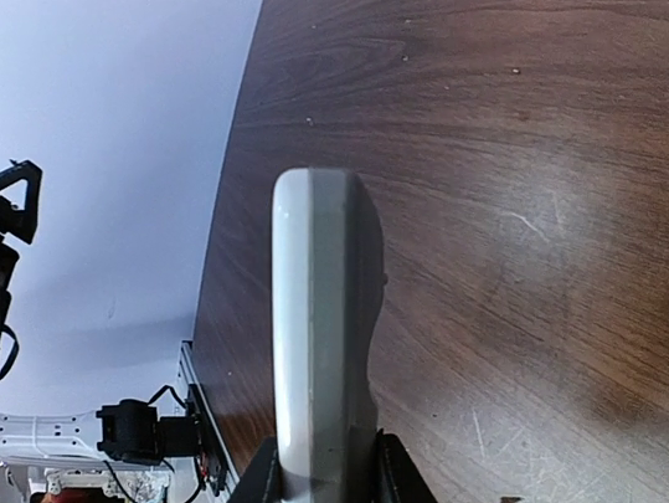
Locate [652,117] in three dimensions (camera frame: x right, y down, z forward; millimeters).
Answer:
(123, -49, 124)

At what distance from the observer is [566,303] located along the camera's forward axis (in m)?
0.15

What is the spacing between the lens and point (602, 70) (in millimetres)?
142

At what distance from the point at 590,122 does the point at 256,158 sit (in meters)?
0.40

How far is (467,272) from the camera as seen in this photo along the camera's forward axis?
20.5 centimetres

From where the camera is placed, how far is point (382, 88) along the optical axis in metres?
0.28

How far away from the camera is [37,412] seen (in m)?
0.62

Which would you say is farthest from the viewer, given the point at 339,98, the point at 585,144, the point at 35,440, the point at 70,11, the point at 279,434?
the point at 70,11

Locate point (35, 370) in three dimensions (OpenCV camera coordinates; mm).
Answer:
(-535, 222, 605)

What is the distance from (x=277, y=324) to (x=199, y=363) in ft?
2.03

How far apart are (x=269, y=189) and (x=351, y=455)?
38.4 cm

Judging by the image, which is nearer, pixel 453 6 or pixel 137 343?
pixel 453 6

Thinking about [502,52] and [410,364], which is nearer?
[502,52]

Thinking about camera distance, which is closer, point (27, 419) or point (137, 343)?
point (27, 419)

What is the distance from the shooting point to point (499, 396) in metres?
0.18

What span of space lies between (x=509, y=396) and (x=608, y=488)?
0.208 feet

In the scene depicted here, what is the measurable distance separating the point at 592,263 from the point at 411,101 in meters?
0.16

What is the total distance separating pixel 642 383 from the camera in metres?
0.12

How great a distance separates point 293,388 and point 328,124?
302 millimetres

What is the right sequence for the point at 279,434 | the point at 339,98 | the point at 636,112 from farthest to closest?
the point at 339,98
the point at 636,112
the point at 279,434

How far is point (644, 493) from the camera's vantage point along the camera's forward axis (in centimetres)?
11.0

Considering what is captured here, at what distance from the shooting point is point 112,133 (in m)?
0.57

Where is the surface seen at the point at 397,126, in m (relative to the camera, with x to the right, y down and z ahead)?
(0.041, -0.081, 0.263)
